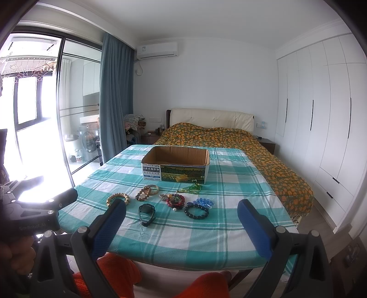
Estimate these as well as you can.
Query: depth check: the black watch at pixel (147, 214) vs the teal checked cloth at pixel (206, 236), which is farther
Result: The black watch.
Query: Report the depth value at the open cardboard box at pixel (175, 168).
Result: 0.57 m.
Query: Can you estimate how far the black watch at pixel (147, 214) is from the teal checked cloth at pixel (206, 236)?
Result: 0.20 m.
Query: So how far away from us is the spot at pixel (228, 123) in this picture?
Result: 2.51 m.
